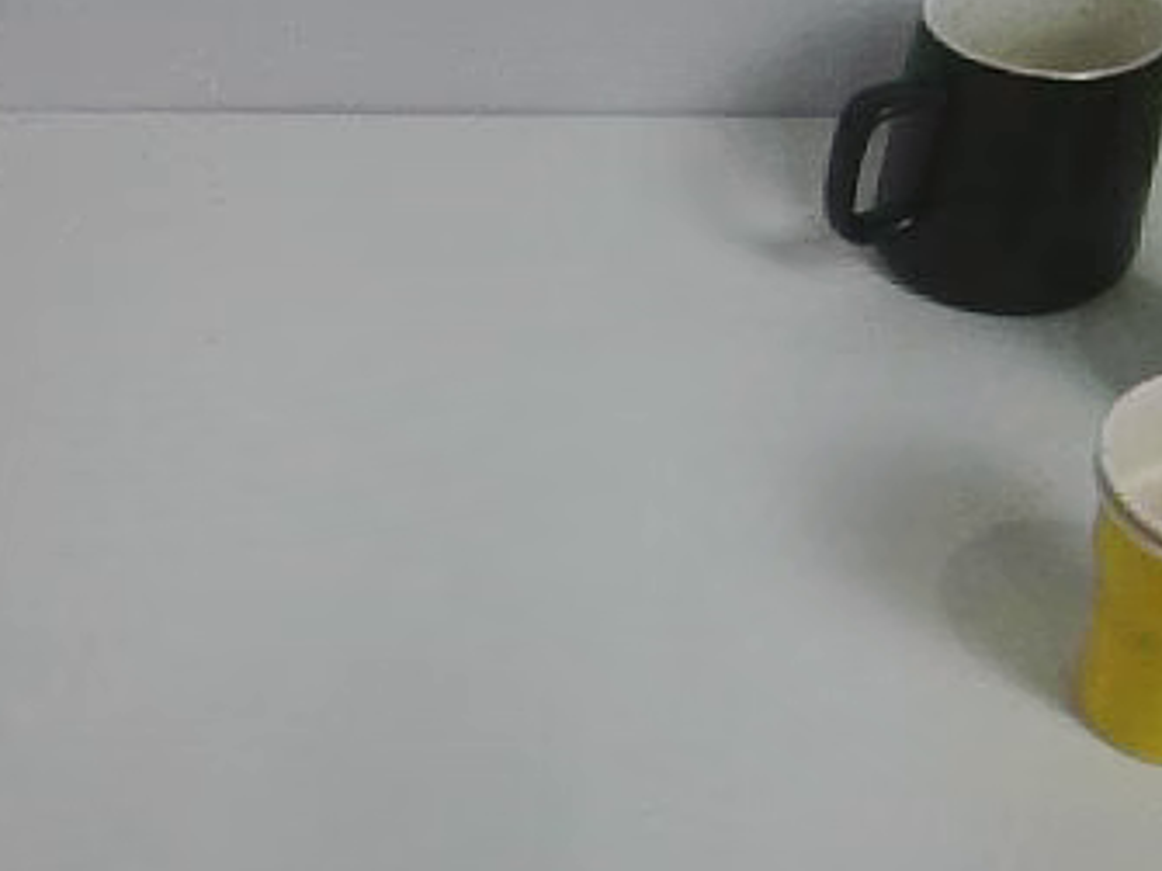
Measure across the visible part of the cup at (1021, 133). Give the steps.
Physical span ≈ 10.2 cm
Endpoints: (855, 99), (1154, 161)
Span in the image = √((1154 − 855)² + (161 − 99)²) = 305 px
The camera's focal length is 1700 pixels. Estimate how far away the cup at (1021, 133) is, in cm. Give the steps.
Distance from the camera = focal length × physical span ÷ span in the image = 1700 × 10.2 ÷ 305 = 56.9 cm
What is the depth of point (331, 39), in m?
0.66
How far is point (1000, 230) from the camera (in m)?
0.56
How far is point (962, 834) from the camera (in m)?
0.43
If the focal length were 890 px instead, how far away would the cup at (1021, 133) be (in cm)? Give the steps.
Distance from the camera = focal length × physical span ÷ span in the image = 890 × 10.2 ÷ 305 = 29.8 cm
